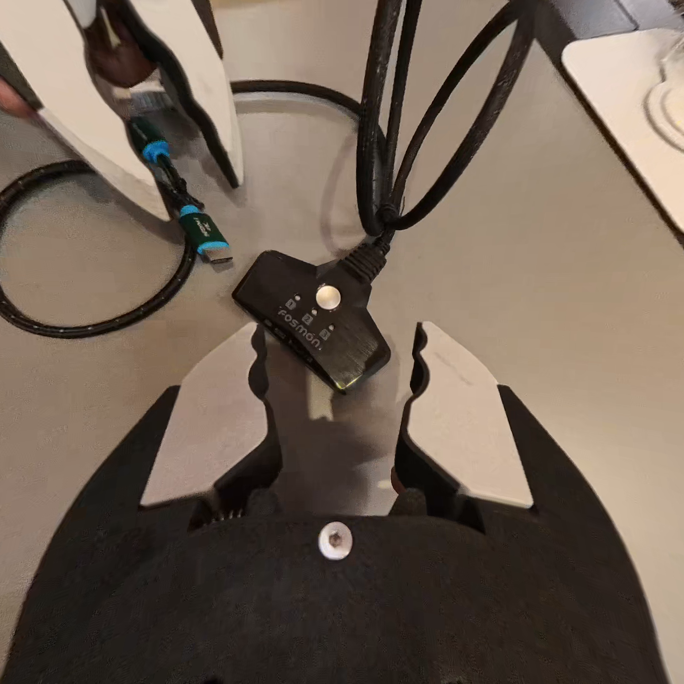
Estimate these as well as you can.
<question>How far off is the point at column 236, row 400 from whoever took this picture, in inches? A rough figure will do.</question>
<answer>It's 3 in away.</answer>
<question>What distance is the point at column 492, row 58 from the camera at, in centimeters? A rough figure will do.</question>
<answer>Looks like 26 cm.</answer>
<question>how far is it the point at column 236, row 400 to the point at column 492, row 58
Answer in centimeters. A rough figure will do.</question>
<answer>The distance is about 37 cm.</answer>
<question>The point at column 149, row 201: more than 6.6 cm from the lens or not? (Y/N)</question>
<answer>Y</answer>
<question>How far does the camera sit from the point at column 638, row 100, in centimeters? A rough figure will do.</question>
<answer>Around 26 cm.</answer>
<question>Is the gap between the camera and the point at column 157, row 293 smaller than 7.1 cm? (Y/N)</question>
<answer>N</answer>
